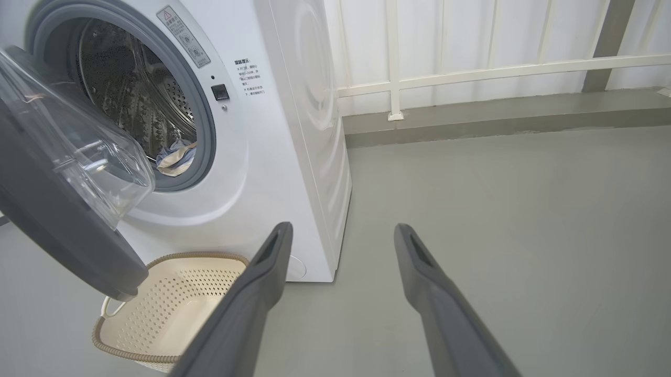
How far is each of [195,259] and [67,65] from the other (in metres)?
0.440

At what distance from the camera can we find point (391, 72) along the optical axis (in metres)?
1.039

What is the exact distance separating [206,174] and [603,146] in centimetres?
122.1

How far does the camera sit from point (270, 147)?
40.0 centimetres

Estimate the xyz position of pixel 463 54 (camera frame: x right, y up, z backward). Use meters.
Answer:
(0.524, 0.536, -1.017)

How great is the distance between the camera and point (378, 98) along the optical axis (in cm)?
115.8

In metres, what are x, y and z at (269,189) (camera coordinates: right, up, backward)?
(-0.113, -0.005, -0.448)

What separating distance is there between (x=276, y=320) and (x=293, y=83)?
0.476m

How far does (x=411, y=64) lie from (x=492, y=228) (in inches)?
29.77

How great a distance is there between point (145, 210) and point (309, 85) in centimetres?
44.2

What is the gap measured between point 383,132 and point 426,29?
1.407ft

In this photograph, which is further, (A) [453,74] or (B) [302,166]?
(A) [453,74]

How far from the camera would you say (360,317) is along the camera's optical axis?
20.23 inches

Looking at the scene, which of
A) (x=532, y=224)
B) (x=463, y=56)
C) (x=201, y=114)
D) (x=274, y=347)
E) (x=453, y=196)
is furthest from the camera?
(x=463, y=56)

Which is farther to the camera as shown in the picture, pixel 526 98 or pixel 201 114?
pixel 526 98

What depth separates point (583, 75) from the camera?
101.7cm

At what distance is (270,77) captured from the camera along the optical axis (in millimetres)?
340

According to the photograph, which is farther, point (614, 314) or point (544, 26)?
point (544, 26)

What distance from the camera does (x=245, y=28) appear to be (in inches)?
12.22

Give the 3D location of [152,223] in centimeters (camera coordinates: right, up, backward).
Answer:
(-39.5, -7.9, -54.9)

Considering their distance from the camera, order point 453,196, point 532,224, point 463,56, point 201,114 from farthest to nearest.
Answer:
point 463,56, point 453,196, point 532,224, point 201,114

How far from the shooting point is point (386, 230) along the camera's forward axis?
70.7cm

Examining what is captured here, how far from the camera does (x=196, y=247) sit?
0.577m
